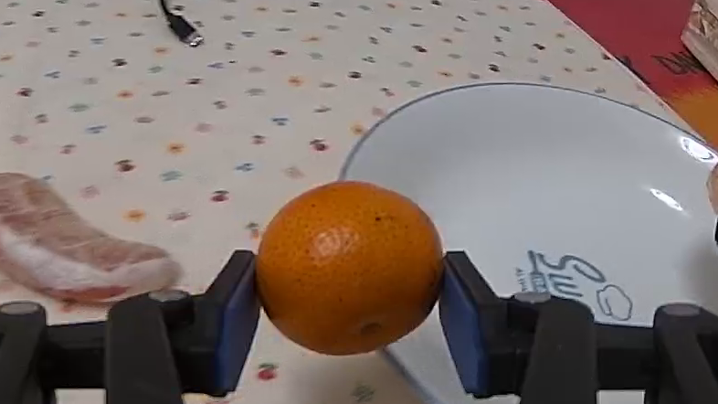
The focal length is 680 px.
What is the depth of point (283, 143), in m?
0.314
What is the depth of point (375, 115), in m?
0.344
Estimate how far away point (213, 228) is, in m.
0.263
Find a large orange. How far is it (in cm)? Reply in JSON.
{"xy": [348, 268], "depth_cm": 12.9}
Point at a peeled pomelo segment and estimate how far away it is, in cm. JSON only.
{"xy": [28, 230], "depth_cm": 21.8}
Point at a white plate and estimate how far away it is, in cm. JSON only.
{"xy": [571, 194], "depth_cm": 29.7}
